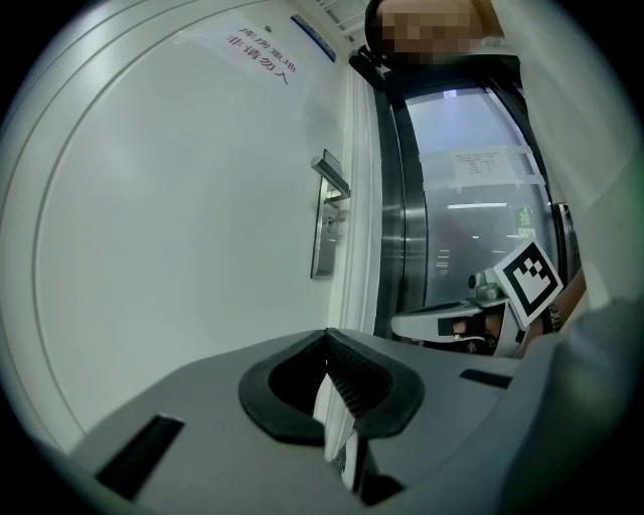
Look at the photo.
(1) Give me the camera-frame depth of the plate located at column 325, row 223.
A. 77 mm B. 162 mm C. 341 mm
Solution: C
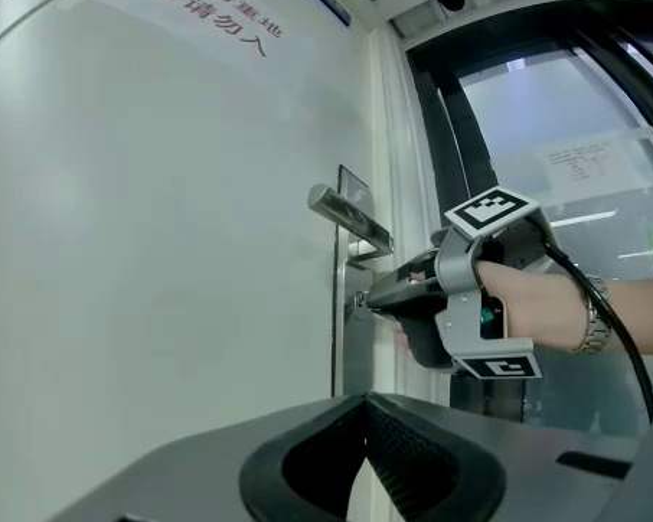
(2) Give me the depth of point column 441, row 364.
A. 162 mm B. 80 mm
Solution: A
